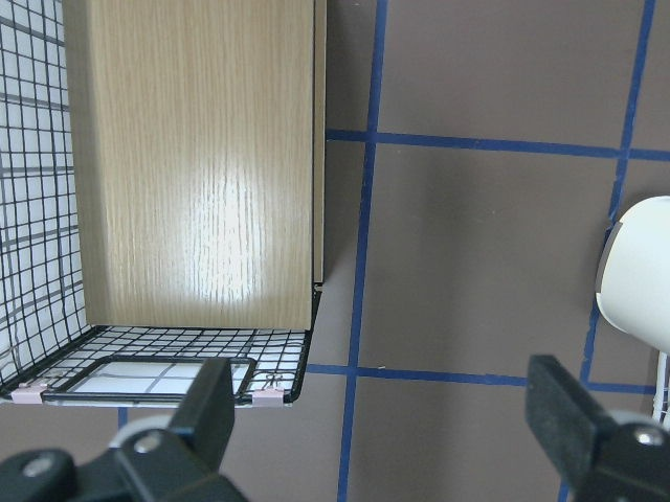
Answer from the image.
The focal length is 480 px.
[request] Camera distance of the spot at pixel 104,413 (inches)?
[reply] 19.8in.
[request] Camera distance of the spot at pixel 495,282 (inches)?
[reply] 19.1in.
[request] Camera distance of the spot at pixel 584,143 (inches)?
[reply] 18.4in.
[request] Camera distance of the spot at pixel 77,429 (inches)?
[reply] 20.0in.
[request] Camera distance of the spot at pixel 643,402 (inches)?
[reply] 19.5in.
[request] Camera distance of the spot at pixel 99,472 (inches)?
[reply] 4.0in.
